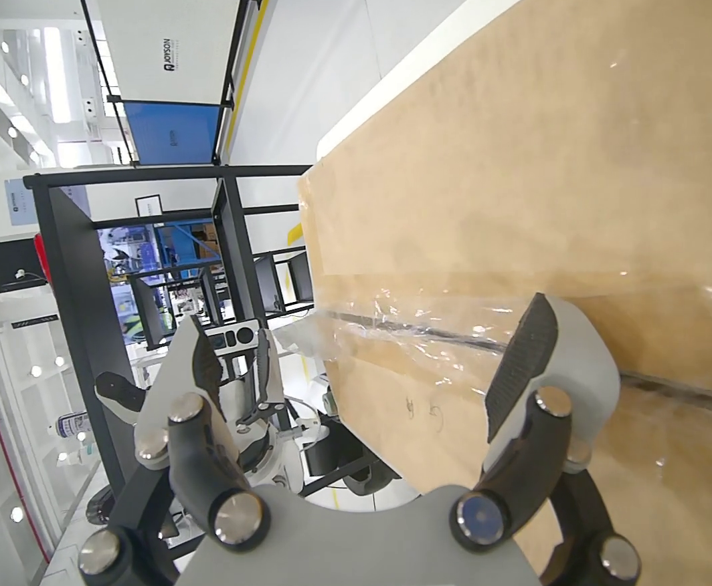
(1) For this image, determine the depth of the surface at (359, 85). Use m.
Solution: 1.470 meters from the camera.
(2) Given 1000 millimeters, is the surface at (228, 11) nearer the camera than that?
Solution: No
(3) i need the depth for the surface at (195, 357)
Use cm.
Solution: Approximately 10.0 centimeters.
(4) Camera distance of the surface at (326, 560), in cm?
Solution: Approximately 5.3 centimeters.
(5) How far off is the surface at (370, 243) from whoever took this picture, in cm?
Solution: It's about 20.0 centimeters away.
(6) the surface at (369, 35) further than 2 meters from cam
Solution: No
